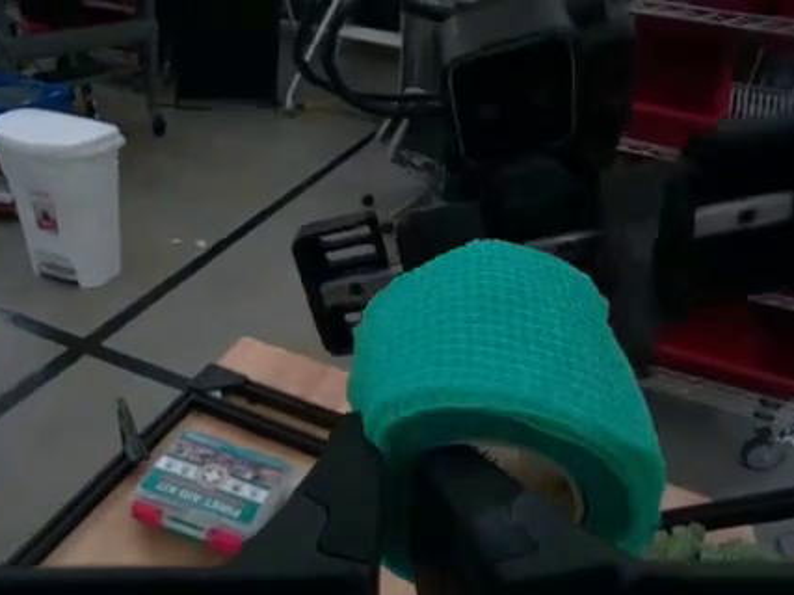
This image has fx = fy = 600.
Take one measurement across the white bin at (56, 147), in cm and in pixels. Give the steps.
True span ≈ 62.1 cm
Opposite edges: (53, 275), (58, 111)
Span in pixels = √((58 − 53)² + (275 − 111)²) = 164 px
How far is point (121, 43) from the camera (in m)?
3.509
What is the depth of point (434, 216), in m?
0.232
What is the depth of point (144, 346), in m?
2.137
